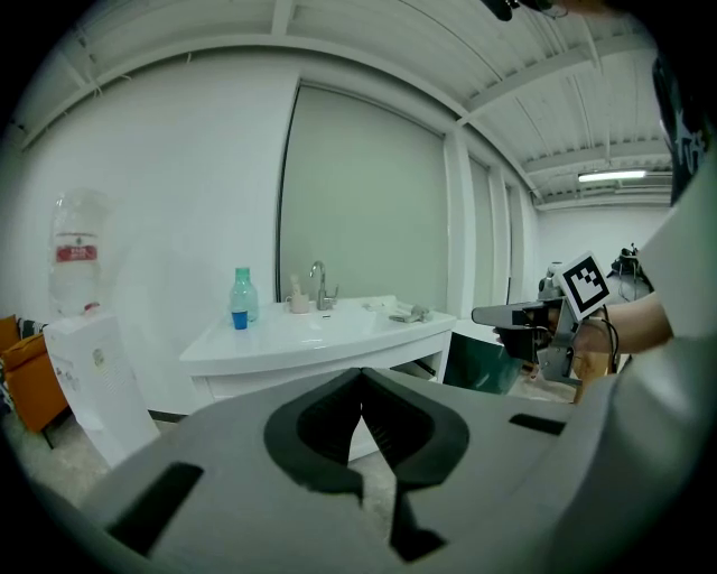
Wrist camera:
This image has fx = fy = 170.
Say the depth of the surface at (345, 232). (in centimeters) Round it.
111 centimeters or so.

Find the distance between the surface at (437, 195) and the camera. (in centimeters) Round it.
It's about 146 centimeters away.

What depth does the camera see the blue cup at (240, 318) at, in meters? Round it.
Depth: 0.58 meters.

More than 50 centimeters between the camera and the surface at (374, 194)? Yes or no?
yes

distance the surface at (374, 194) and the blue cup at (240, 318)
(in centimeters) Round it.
Roughly 117 centimeters in a straight line.

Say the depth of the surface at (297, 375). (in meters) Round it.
0.43 meters.

